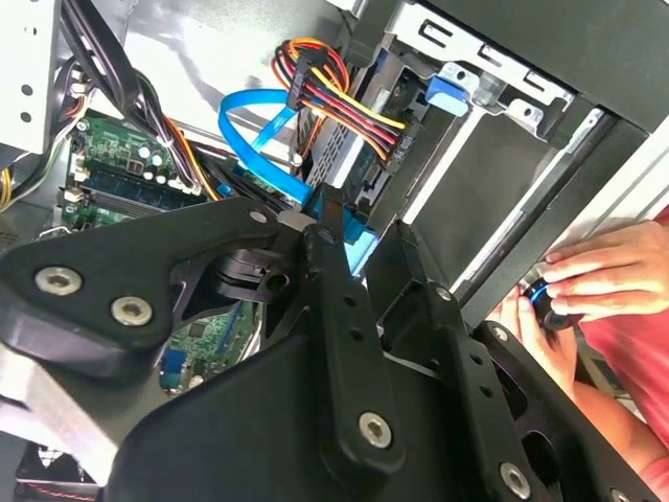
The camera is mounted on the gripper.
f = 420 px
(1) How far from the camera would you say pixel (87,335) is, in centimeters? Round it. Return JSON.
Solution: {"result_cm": 6}
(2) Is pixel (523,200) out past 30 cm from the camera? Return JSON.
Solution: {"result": false}
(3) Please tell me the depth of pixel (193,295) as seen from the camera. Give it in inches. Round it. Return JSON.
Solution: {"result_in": 4}
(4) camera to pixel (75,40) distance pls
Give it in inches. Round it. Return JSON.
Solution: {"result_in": 7}
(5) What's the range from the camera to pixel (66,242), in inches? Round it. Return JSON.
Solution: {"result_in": 3}
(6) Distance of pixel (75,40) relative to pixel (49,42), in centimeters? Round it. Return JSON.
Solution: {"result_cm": 5}
